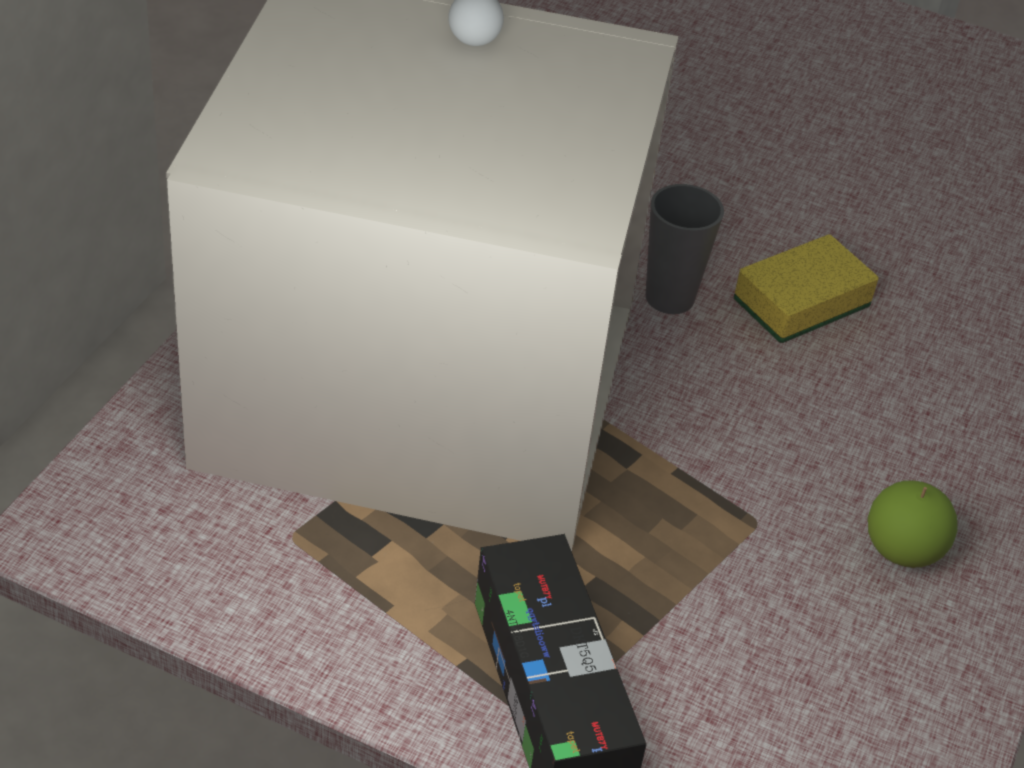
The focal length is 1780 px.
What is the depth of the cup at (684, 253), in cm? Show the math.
Real span ~ 11.7 cm
Endpoints: (681, 312), (688, 184)
Span in the image = sqrt((688 - 681)**2 + (312 - 184)**2) = 128 px
Distance = focal length * real span / span in the image = 1780 * 11.7 / 128 = 162.7 cm
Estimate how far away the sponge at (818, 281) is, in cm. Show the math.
Real span ~ 11.7 cm
Endpoints: (748, 311), (862, 263)
Span in the image = sqrt((862 - 748)**2 + (311 - 263)**2) = 124 px
Distance = focal length * real span / span in the image = 1780 * 11.7 / 124 = 168.0 cm
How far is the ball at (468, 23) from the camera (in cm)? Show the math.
Real span ~ 4.1 cm
Endpoints: (449, 23), (502, 23)
Span in the image = 502 - 449 = 53 px
Distance = focal length * real span / span in the image = 1780 * 4.1 / 53 = 137.7 cm
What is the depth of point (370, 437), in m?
1.373
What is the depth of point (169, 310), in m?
2.904
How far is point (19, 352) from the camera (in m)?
2.609
